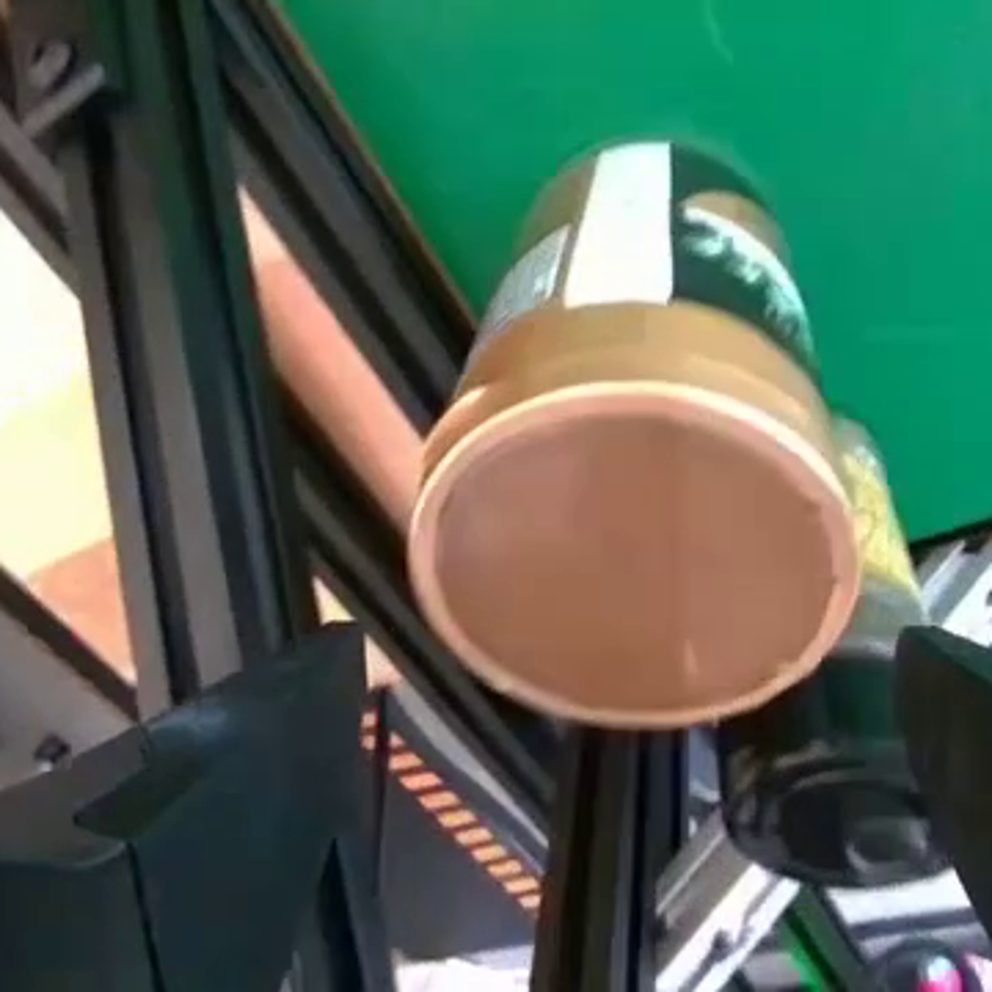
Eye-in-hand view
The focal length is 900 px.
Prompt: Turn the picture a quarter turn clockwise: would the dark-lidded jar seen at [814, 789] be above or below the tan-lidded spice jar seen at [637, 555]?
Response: below

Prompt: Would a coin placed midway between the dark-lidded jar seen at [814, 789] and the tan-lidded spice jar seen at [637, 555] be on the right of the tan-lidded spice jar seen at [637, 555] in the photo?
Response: yes

